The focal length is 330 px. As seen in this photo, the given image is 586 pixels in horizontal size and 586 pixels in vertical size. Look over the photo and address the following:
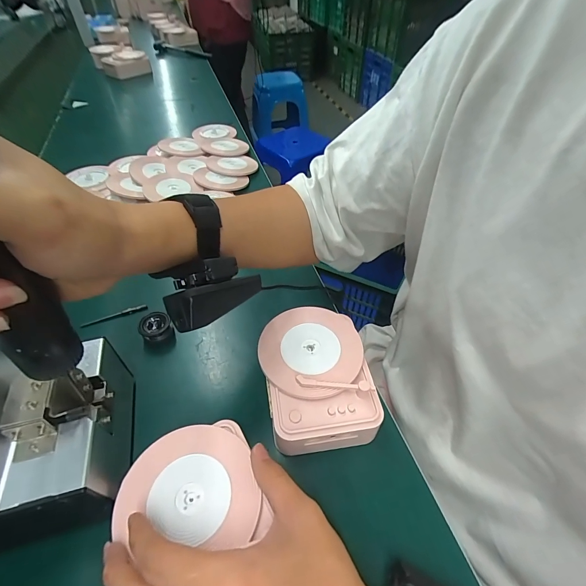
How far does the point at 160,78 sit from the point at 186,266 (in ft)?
3.71

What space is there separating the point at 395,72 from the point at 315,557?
7.962ft

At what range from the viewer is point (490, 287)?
0.22 meters

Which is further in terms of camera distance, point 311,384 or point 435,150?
point 311,384

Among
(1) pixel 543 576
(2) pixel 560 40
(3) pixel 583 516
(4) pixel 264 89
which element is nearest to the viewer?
(2) pixel 560 40

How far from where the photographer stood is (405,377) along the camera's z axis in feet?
1.23

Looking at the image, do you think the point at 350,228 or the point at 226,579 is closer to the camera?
the point at 226,579

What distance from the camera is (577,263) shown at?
0.568 feet

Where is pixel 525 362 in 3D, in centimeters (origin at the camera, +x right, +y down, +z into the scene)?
(15.6, 4.7, 21.7)

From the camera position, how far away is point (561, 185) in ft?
0.56

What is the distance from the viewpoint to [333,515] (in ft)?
0.88

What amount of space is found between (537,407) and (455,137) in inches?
7.54

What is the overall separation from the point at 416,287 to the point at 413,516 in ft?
0.65

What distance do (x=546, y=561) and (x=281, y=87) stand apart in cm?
200.3

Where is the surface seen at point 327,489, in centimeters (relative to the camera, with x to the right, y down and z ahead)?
(3.0, 17.0, 28.1)

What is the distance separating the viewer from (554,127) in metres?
0.17

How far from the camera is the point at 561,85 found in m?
0.17

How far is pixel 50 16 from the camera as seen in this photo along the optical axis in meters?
1.60

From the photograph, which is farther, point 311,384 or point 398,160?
point 311,384

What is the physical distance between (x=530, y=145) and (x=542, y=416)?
0.573 feet

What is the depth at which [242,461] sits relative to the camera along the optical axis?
254 mm

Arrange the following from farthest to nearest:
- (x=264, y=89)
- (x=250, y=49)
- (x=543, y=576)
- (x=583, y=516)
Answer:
(x=250, y=49), (x=264, y=89), (x=543, y=576), (x=583, y=516)

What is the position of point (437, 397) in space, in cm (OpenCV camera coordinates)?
(14.7, 10.6, 33.1)
